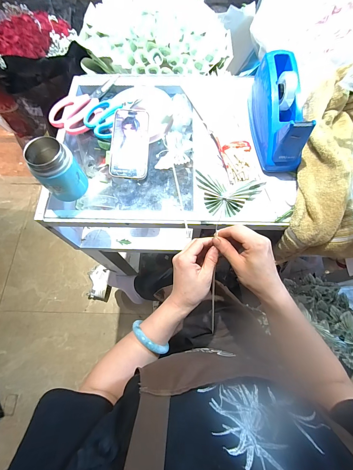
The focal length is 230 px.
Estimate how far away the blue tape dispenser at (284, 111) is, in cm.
44.3
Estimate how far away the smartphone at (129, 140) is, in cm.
45.9
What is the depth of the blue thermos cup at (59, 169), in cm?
40.3
